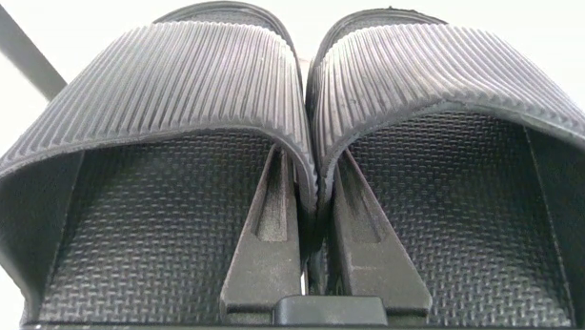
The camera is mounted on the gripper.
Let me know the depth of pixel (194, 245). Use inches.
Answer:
Close to 4.1 inches.
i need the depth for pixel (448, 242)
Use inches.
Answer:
Close to 4.2 inches.
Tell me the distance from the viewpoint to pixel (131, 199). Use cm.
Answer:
Roughly 10.8 centimeters.
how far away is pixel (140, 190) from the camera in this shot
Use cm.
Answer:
10.9 centimeters or so.
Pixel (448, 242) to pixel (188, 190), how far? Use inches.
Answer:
My estimate is 3.6 inches.
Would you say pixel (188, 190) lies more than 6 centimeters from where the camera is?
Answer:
yes
